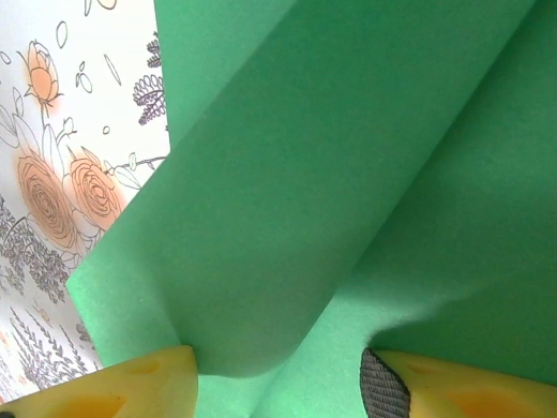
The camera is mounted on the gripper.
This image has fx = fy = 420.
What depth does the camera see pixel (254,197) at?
Approximately 0.07 metres.

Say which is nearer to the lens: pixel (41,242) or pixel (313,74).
Pixel (313,74).

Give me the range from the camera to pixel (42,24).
Approximately 0.12 metres.

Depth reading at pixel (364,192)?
Approximately 0.07 metres.

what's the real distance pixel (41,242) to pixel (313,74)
Approximately 0.17 metres.

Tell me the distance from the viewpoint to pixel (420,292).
Approximately 0.07 metres.

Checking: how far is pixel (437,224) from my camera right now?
Approximately 0.07 metres.

